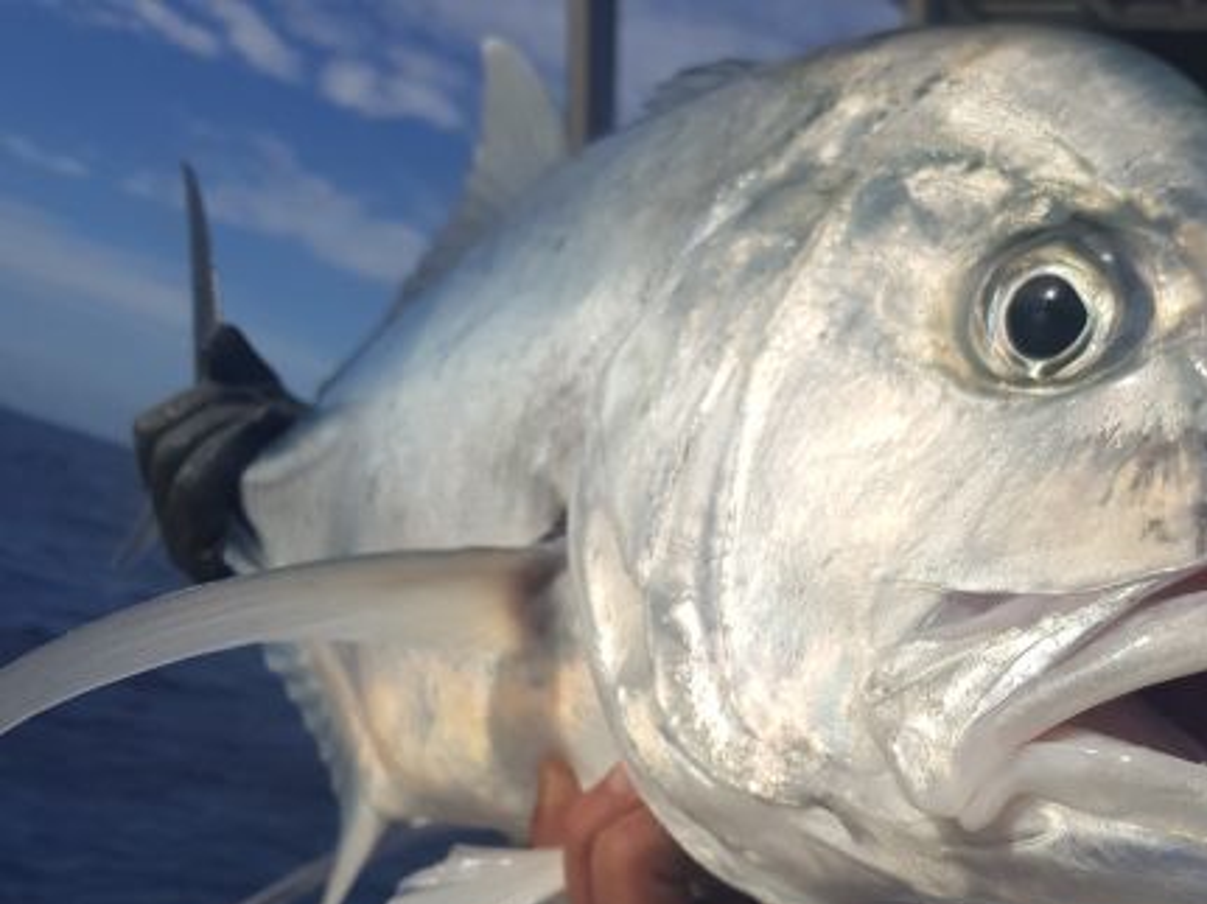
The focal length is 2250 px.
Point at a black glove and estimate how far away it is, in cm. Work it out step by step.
Position in the image: (211, 449)
Opposite edges: (175, 563), (245, 337)
Size in the image = sqrt((245 - 175)**2 + (563 - 337)**2) = 237 px
Real size ~ 10.0 cm
Depth = focal length * real size / size in the image = 2250 * 10.0 / 237 = 94.9 cm
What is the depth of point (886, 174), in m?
0.544
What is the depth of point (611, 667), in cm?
55.7
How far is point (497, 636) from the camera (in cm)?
62.5
